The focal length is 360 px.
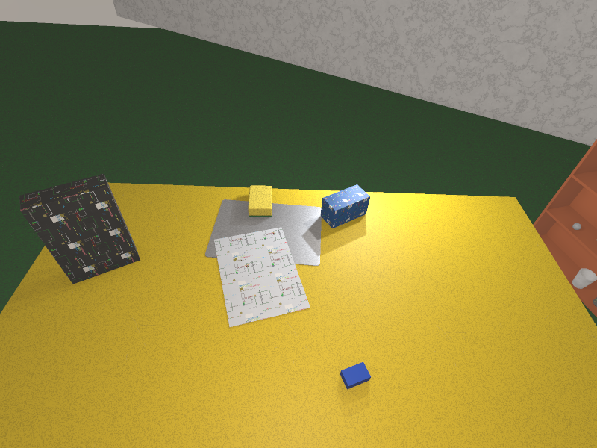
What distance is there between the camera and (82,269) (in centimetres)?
92.9

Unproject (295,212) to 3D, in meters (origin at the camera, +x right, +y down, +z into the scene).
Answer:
(-0.009, -0.038, 1.169)

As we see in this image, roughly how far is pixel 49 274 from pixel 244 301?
537 mm

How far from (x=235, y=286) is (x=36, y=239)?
6.180 ft

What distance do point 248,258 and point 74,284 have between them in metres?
0.46

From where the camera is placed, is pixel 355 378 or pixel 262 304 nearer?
pixel 355 378

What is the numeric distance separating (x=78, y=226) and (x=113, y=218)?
2.94 inches

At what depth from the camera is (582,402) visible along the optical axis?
0.79m

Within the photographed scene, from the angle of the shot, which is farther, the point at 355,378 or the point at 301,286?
the point at 301,286

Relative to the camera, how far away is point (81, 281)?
95.1 centimetres

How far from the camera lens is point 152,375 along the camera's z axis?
0.79 m

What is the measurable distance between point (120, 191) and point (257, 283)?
0.61 metres

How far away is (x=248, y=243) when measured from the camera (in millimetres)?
1068

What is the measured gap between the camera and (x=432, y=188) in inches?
105.88

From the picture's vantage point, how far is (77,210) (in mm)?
814

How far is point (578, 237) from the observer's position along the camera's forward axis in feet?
6.56

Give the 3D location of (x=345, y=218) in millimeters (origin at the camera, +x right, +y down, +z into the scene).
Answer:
(150, -18, 1127)

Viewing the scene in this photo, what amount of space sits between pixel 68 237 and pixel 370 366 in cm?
77.5

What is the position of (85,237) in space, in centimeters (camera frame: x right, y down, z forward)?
(-52.1, 3.2, 87.0)

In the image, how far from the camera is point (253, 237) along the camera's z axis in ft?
3.56
